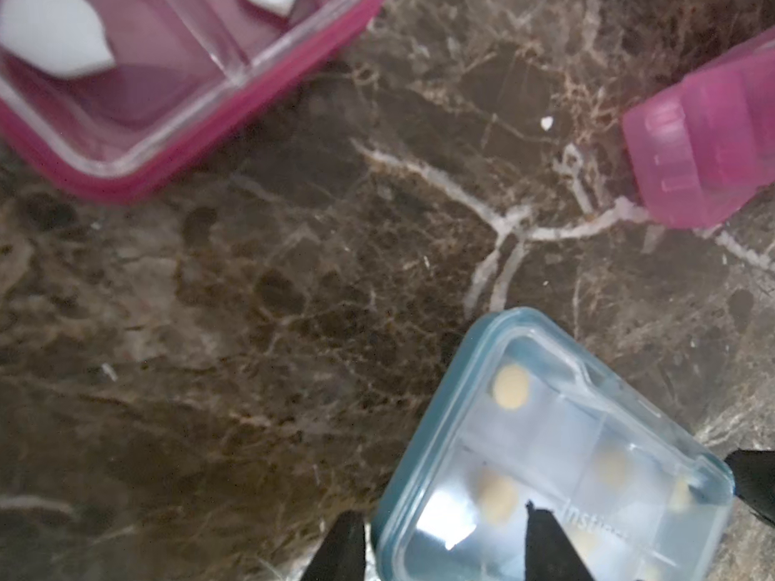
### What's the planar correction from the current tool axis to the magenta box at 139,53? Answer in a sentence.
It's 5.2 cm left and 9.1 cm up in the gripper's frame.

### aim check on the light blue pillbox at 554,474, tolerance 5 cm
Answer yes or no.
yes

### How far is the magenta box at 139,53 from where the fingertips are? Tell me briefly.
10.7 cm, roughly.

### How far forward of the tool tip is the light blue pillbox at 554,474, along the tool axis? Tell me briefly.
That'd be 2.6 cm.

